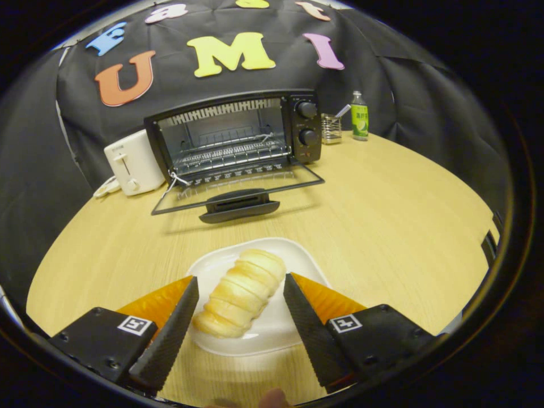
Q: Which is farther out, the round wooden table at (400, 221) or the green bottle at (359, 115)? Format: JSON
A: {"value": "green bottle"}
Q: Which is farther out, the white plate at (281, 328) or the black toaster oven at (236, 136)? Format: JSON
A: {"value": "black toaster oven"}
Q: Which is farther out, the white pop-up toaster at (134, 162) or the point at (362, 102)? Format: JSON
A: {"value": "point at (362, 102)"}
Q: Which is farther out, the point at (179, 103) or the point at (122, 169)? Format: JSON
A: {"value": "point at (179, 103)"}
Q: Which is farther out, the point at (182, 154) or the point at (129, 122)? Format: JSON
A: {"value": "point at (129, 122)"}
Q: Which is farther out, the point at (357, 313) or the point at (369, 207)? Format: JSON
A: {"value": "point at (369, 207)"}
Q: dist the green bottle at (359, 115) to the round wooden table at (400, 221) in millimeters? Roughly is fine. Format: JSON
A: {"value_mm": 440}
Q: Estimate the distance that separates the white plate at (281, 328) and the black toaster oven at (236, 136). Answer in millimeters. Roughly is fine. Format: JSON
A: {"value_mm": 513}
